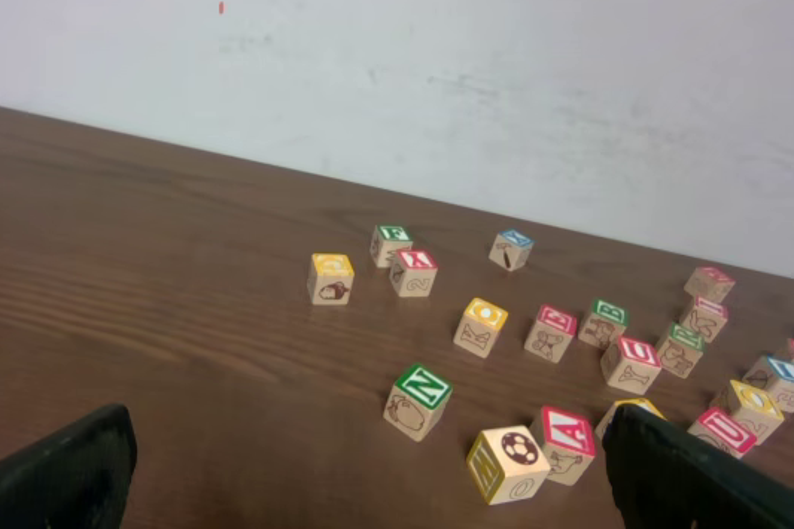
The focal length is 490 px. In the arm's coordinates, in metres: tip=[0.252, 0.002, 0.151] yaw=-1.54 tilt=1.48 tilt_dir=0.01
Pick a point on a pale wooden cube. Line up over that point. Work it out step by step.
Pale wooden cube: at (508, 468)
Spot straight below the gripper: below the picture
Gap right in the picture ~ 0.108 m
Gap up in the picture ~ 0.099 m
Picture right, in the arm's axes = (cos(yaw), sin(yaw)) = (cos(-1.54), sin(-1.54)) = (0.031, -1.000)
Picture up, in the arm's axes = (-sin(yaw), cos(yaw)) = (1.000, 0.031)
Move = gap right * picture right + gap up * picture up = 0.108 * (0.031, -1.000) + 0.099 * (1.000, 0.031) = (0.102, -0.105) m
New position = tip + move = (0.252, 0.002) + (0.102, -0.105) = (0.354, -0.103) m
Distance to move = sqrt(0.102**2 + (-0.105)**2) = 0.146 m
Lined up before the move (within 0.02 m)? 0.146 >= 0.02, so no
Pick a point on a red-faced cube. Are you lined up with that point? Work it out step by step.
Red-faced cube: at (627, 362)
Spot straight below the gripper: below the picture
Gap right in the picture ~ 0.234 m
Gap up in the picture ~ 0.209 m
Picture right, in the arm's axes = (cos(yaw), sin(yaw)) = (cos(-1.54), sin(-1.54)) = (0.031, -1.000)
Picture up, in the arm's axes = (-sin(yaw), cos(yaw)) = (1.000, 0.031)
Move = gap right * picture right + gap up * picture up = 0.234 * (0.031, -1.000) + 0.209 * (1.000, 0.031) = (0.216, -0.228) m
New position = tip + move = (0.252, 0.002) + (0.216, -0.228) = (0.468, -0.226) m
Distance to move = sqrt(0.216**2 + (-0.228)**2) = 0.314 m
Lined up (within 0.02 m)? 0.314 >= 0.02, so no
